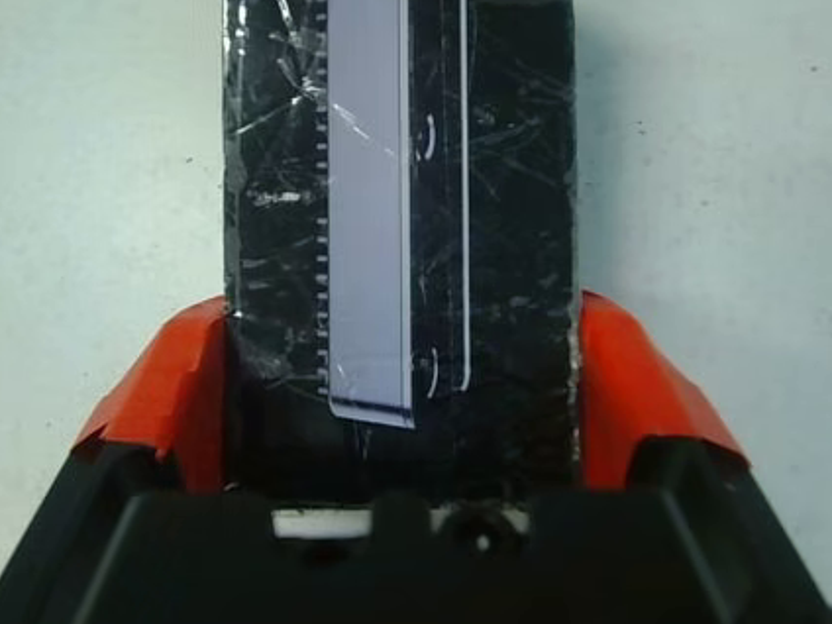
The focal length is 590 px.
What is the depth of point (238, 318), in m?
0.106
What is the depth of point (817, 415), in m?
0.135
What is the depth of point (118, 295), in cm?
14.8
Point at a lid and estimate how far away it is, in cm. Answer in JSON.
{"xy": [401, 104], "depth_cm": 10.2}
